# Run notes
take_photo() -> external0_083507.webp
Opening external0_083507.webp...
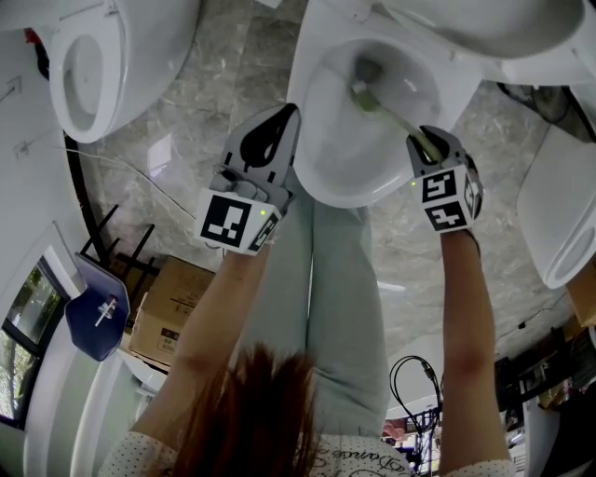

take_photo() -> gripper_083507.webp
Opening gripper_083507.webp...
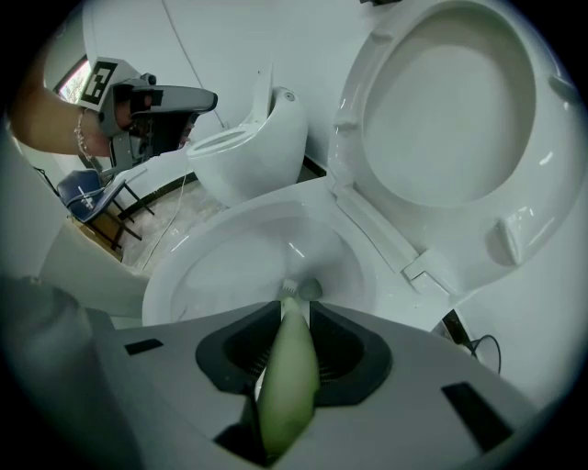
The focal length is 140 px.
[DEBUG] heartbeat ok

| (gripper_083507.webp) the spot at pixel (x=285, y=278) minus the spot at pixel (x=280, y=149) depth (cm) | -23.2 |
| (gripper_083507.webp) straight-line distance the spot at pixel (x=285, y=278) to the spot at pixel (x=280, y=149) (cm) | 57.8 |
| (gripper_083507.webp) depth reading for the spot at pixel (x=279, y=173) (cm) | 70.0 |
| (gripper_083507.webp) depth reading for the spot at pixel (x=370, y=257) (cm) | 20.7 |
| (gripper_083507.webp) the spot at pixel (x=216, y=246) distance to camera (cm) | 26.7 |
